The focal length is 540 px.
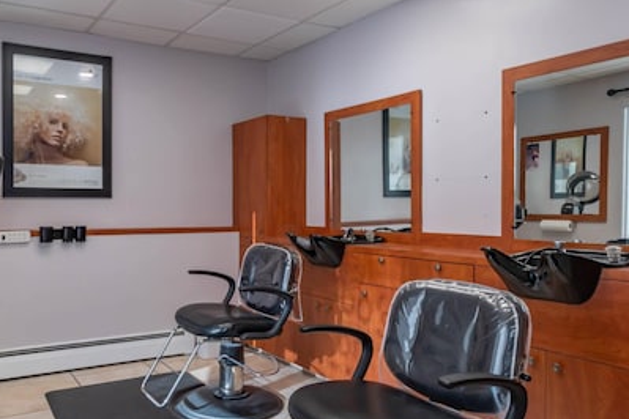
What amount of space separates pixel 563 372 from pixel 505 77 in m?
1.53

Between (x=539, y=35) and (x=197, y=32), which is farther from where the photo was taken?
(x=197, y=32)

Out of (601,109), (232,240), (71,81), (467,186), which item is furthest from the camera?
(232,240)

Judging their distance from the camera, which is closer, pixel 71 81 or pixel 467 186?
pixel 467 186

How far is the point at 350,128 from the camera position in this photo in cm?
407

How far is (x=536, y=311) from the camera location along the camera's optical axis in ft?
8.33

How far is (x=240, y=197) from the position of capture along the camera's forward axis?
15.4 ft

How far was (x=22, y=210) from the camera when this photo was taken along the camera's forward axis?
372cm

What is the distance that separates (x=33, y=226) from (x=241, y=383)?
6.30ft

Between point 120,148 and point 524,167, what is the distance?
114 inches

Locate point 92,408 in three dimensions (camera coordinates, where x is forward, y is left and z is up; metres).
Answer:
(3.14, 1.36, -1.22)

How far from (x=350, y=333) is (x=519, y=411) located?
73 cm

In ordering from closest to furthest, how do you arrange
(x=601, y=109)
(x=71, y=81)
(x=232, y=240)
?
1. (x=601, y=109)
2. (x=71, y=81)
3. (x=232, y=240)

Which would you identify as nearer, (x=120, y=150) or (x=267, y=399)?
(x=267, y=399)

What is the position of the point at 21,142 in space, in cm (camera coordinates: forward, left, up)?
(370, 212, 49)

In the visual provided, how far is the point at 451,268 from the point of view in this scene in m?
2.85

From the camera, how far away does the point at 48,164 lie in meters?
3.81

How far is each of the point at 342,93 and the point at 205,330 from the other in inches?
81.7

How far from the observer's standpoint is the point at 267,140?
170 inches

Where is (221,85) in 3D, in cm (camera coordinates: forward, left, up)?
(471, 83, 109)

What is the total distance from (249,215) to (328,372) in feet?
4.93

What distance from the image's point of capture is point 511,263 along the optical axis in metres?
2.38

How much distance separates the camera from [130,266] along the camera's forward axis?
419 cm
